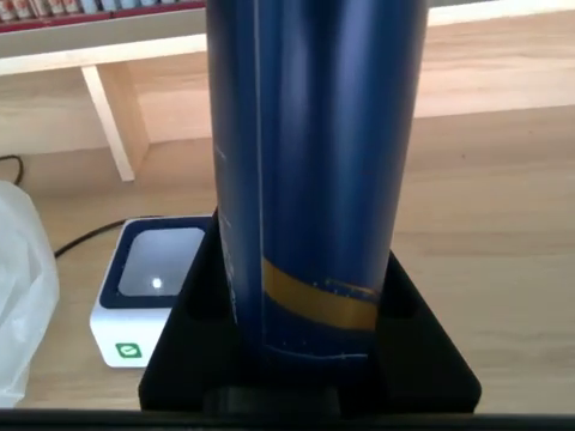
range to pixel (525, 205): 43 centimetres
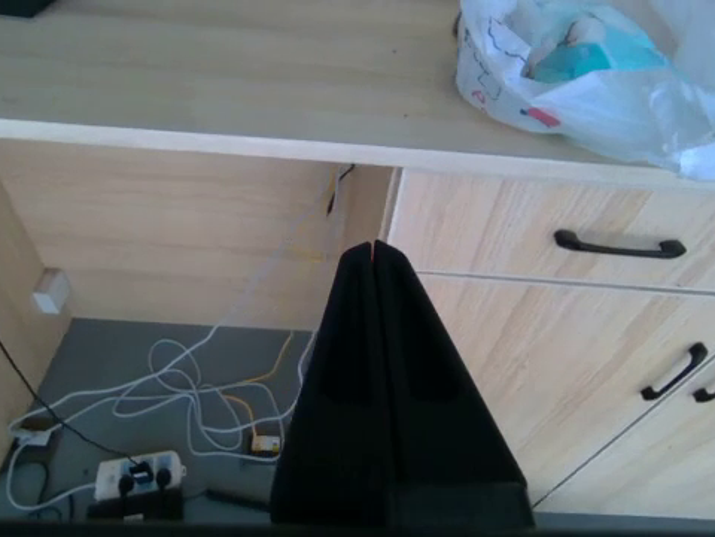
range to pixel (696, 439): 81 centimetres
